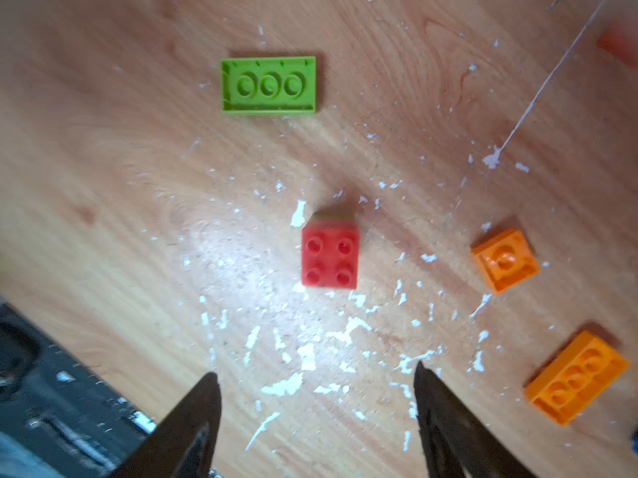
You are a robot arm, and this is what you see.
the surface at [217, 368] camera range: 237 mm.
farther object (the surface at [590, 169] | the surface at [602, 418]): The surface at [602, 418].
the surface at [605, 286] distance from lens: 195 mm.
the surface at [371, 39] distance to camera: 177 mm.
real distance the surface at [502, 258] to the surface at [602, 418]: 155 mm.
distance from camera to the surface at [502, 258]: 189 mm.
